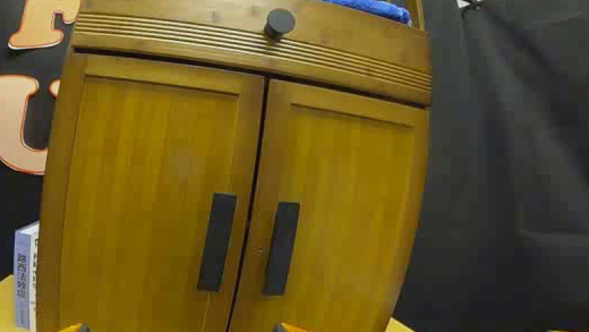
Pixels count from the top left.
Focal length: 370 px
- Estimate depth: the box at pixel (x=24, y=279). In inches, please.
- The depth is 21.2 in.
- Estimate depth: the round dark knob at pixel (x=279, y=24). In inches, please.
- The depth is 17.6 in.
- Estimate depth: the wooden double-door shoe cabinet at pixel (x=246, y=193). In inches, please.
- The depth is 18.6 in.
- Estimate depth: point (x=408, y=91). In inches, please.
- The depth is 21.7 in.
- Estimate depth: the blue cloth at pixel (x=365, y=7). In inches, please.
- The depth is 22.2 in.
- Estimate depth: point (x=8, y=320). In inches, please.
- The depth is 21.0 in.
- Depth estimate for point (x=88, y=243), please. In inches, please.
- Estimated at 15.9 in.
